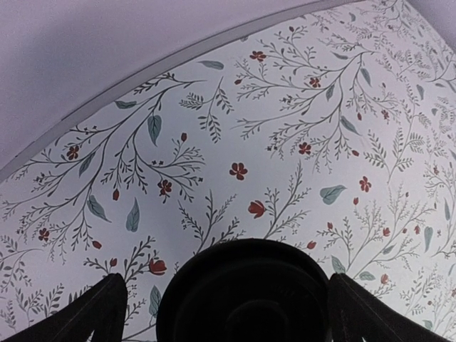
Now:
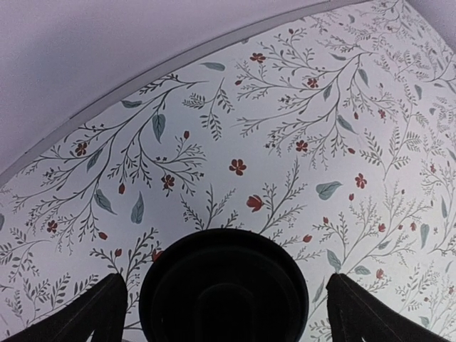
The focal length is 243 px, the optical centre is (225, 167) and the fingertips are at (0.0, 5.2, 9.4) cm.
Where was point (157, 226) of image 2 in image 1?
[154, 235]
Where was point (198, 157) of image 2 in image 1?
[196, 161]
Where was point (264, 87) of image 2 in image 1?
[265, 87]
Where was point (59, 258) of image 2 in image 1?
[52, 267]
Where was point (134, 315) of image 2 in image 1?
[131, 327]
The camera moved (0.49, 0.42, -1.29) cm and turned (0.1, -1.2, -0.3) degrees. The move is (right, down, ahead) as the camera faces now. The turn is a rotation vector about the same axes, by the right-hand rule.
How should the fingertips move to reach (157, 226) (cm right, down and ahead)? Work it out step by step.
Match in image 1: (154, 235)
Lens distortion: small
With the camera's turn undone = (154, 235) rotated by (-0.1, 1.2, 0.3) degrees = (159, 235)
Shift in y = 235 - 226 = 9 px, too small to triangulate
Estimated depth ≈ 22.2 cm
Right of the camera ≈ -6.5 cm
Down from the camera ≈ 5.7 cm
From the fingertips = (right, down, depth) - fingertips = (-6.5, 5.7, 22.2) - (0.0, 5.2, 9.4) = (-6.5, 0.5, 12.8) cm
If I closed now, would that point be between the fingertips? no
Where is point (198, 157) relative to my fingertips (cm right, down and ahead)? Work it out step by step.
Match in image 1: (196, 161)
Lens distortion: small
With the camera's turn undone = (196, 161) rotated by (-0.1, 1.2, 0.3) degrees = (201, 161)
Shift in y = 161 - 157 = 4 px, too small to triangulate
Estimated depth ≈ 24.3 cm
Right of the camera = (x - centre x) · depth / focal length = (198 - 225) · 24.3 / 243 = -2.7 cm
Down from the camera = (y - centre y) · depth / focal length = (157 - 167) · 24.3 / 243 = -1.0 cm
From the fingertips = (right, down, depth) - fingertips = (-2.7, -1.0, 24.3) - (0.0, 5.2, 9.4) = (-2.7, -6.2, 14.9) cm
If I closed now, would that point be between the fingertips? no
